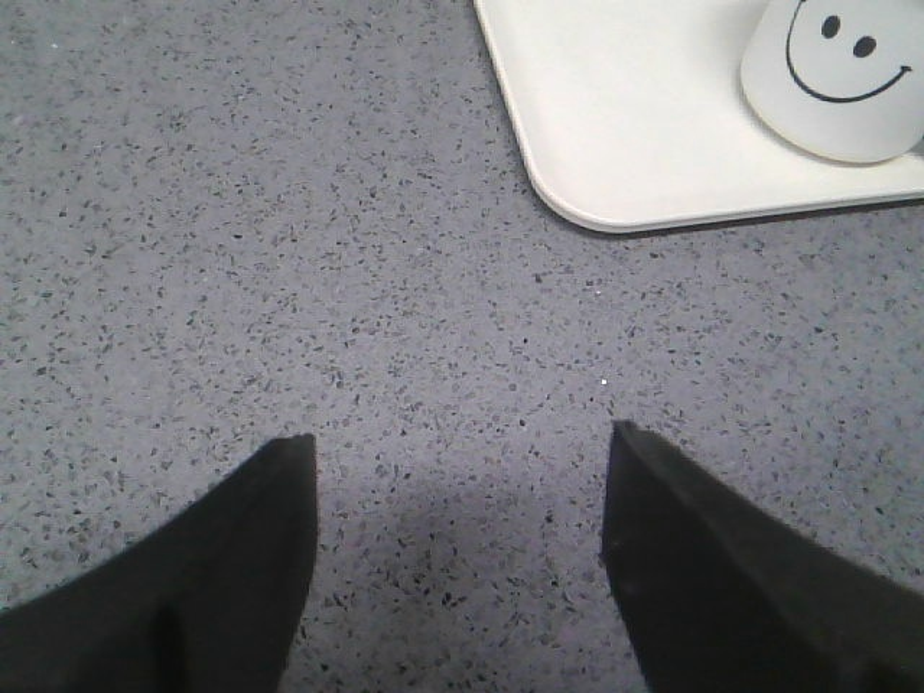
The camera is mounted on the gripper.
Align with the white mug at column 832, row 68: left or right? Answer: right
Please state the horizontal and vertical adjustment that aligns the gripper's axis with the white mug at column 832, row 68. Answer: 14.8 cm to the right; 6.4 cm up
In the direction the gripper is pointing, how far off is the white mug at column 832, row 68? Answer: 19.9 cm
